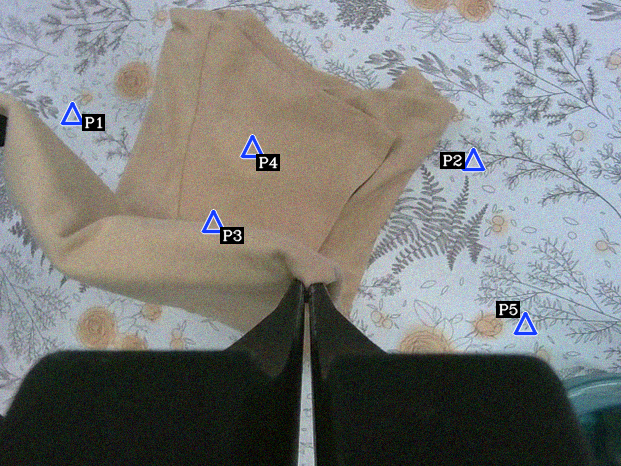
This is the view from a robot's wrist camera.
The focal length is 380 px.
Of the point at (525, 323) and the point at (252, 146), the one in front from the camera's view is the point at (525, 323).
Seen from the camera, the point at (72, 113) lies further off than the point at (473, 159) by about 0.060m.
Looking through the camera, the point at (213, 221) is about 0.339m away.
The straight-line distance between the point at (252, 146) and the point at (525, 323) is 0.269m.
